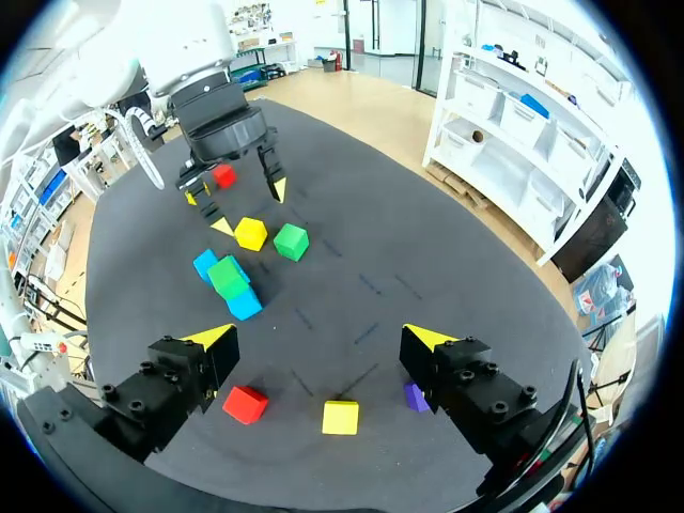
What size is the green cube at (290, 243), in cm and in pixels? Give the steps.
Actual size ≈ 3.9 cm
Edges: (283, 254), (301, 228)
Size in the image = √((301 - 283)² + (254 - 228)²) = 32 px
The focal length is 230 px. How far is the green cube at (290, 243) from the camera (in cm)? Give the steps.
Distance from the camera = focal length · actual size / size in the image = 230 · 3.9 / 32 = 28.0 cm
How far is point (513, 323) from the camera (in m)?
0.211
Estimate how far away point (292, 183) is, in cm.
36.5
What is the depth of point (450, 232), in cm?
29.4
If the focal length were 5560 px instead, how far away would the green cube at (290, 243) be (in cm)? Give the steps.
Distance from the camera = focal length · actual size / size in the image = 5560 · 3.9 / 32 = 677.6 cm
